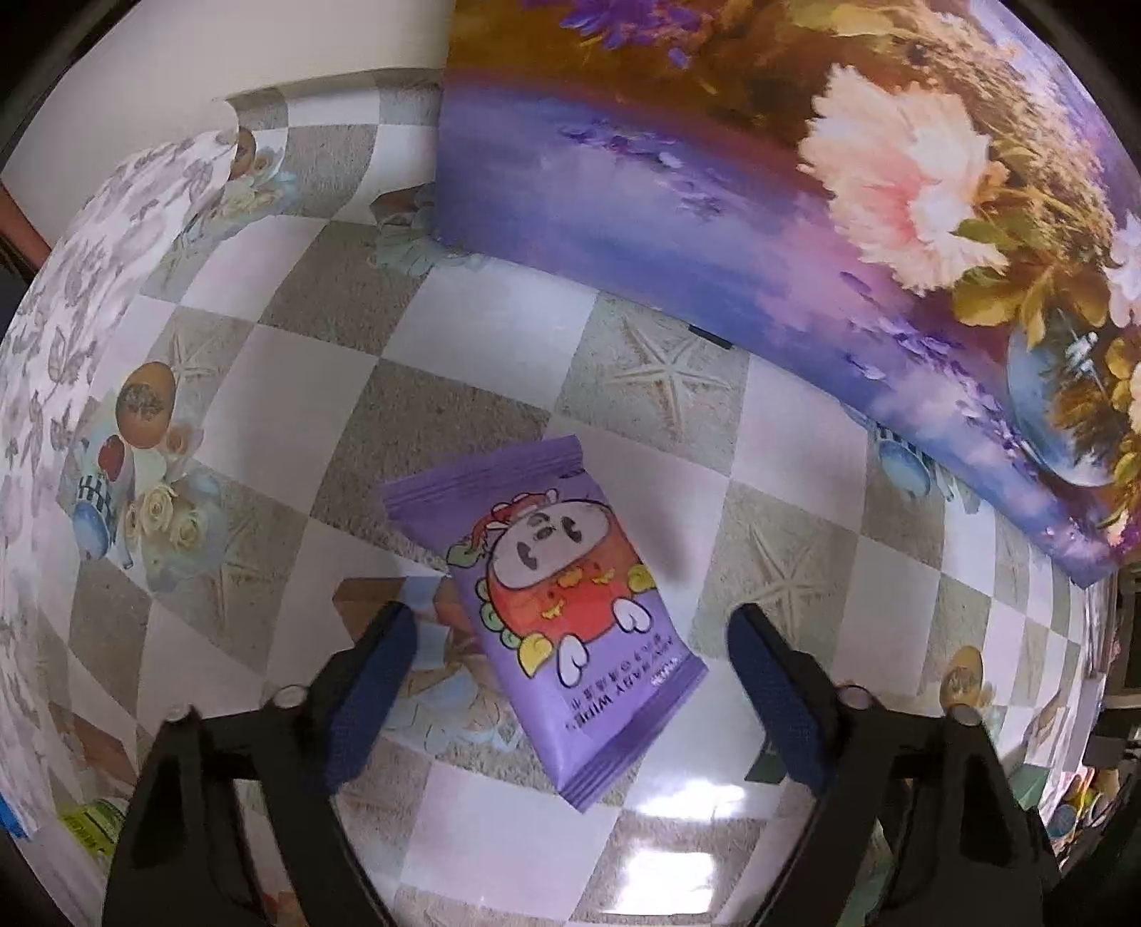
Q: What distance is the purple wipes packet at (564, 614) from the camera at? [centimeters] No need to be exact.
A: approximately 10 cm
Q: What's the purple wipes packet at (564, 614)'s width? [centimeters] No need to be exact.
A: approximately 5 cm
